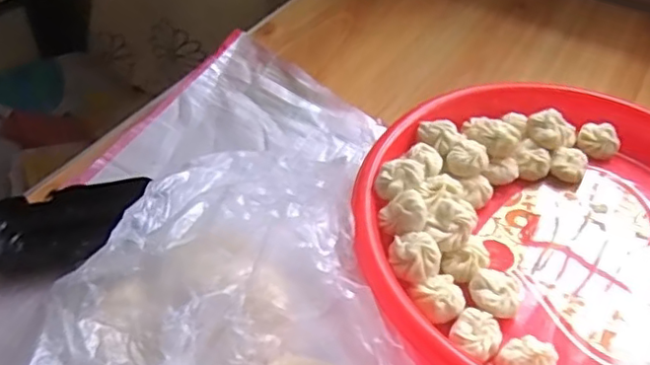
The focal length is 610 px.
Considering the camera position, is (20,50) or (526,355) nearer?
(526,355)

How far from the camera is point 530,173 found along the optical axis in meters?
0.470

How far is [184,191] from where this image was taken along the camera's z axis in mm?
368

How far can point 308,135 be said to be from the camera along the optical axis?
0.508 m

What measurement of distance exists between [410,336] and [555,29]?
1.447 ft

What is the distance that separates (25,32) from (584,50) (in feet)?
3.104

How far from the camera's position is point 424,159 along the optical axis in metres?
0.443

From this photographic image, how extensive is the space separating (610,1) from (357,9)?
0.311 m

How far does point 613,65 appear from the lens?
0.609 metres

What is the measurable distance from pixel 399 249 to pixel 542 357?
0.106 m

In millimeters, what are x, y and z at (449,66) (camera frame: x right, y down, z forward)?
(123, -115, 601)

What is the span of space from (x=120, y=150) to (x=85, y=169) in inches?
1.13

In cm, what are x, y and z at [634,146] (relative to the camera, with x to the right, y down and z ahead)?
(25.8, -3.0, 49.8)

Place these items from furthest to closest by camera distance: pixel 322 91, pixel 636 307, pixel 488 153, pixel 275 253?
pixel 322 91 > pixel 488 153 > pixel 636 307 > pixel 275 253

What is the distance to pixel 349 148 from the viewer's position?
503 mm

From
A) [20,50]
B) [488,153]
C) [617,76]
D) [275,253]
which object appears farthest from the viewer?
[20,50]

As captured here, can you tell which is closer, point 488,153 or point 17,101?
point 488,153

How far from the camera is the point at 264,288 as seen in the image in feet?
1.079

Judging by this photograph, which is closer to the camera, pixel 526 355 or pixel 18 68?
pixel 526 355

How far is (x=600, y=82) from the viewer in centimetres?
58.5

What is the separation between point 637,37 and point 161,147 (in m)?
0.511

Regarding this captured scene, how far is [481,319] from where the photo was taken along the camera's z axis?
0.367 meters

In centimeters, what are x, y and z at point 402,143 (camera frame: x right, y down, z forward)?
(6.0, -3.0, 46.9)
